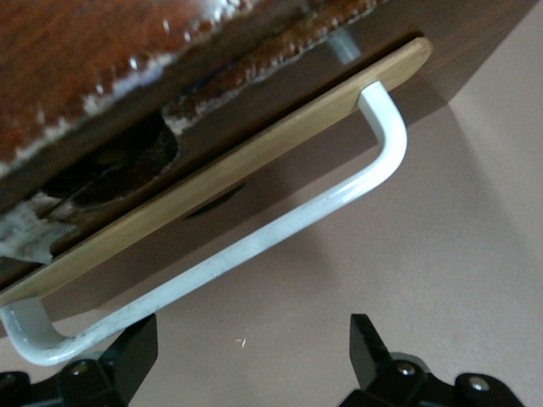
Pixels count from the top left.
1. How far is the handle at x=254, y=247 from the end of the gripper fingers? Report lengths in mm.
70
